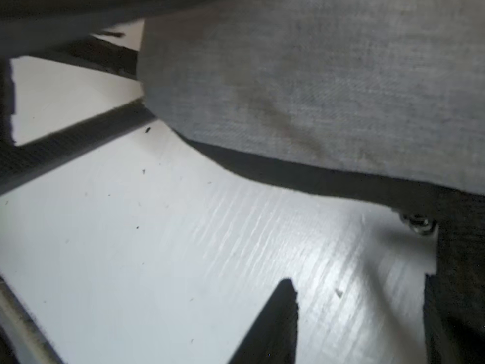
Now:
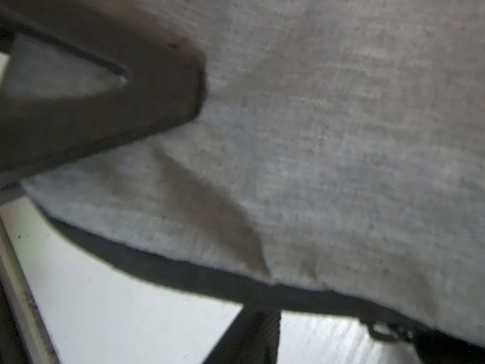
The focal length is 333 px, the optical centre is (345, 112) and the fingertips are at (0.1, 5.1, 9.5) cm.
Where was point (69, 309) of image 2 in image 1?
[42, 275]
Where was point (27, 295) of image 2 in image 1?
out of view
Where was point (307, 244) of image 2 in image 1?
[360, 135]
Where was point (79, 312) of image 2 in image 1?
[57, 276]
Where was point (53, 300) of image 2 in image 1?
[22, 269]
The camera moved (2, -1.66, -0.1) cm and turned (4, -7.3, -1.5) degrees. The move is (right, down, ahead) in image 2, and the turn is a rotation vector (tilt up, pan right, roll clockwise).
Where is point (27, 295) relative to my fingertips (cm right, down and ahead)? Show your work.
Match in image 1: out of view, so can't triangulate
Depth ~ 21.9 cm
Right of the camera ~ -21.0 cm
Down from the camera ~ 11.3 cm
From the fingertips = (right, down, depth) - fingertips = (-21.0, 11.3, 21.9) - (0.1, 5.1, 9.5) = (-21.1, 6.2, 12.4) cm
Would the fingertips close on that exact spot? no
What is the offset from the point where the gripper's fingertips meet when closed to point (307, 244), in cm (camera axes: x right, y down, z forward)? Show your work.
Match in image 1: (360, 135)
Lens distortion: small
Corrected for the turn = (360, 135) rotated by (-4, 7.3, 1.5) degrees = (402, 160)
Parallax in x = 402 - 307 = 95 px
Pixels from centre = 402 - 345 = 57 px
Depth = (focal length * move right - pixels from centre * move ahead) / parallax = (333 * 2 - 57 * (-0.1)) / 95 = (666 - (-5.7)) / 95 = 671.7 / 95 = 7.1 cm
Right of the camera ~ -0.8 cm
Down from the camera ~ 2.6 cm
From the fingertips = (right, down, depth) - fingertips = (-0.8, 2.6, 7.1) - (0.1, 5.1, 9.5) = (-0.9, -2.5, -2.4) cm
Would the fingertips close on that exact spot? no
